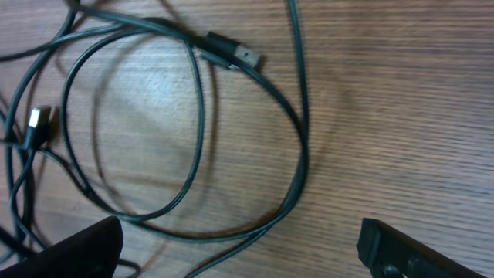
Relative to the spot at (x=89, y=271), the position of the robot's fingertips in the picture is higher.
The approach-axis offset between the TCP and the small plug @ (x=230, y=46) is 6.5 cm.
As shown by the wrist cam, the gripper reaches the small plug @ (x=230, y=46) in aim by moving up.
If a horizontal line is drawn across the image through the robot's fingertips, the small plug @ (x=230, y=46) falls above it.
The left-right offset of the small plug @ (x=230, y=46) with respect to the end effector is 0.8 cm to the left.
